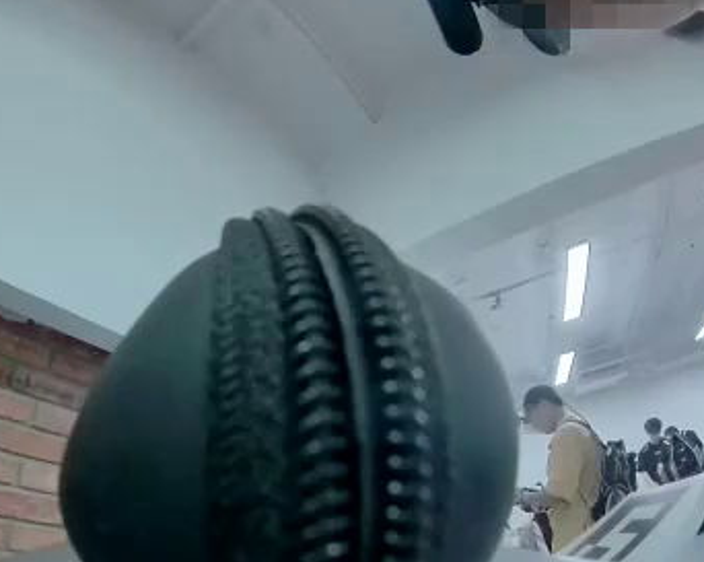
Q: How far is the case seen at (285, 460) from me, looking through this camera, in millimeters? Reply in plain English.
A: The distance between the lens and the case seen at (285, 460) is 57 millimeters.
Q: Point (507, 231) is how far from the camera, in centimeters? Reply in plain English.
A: Point (507, 231) sits 127.5 centimeters from the camera.
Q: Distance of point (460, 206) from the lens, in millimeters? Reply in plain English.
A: Point (460, 206) is at a depth of 1277 millimeters.
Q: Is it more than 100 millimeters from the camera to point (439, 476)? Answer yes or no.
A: no
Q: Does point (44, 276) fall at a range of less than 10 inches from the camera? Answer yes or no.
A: no
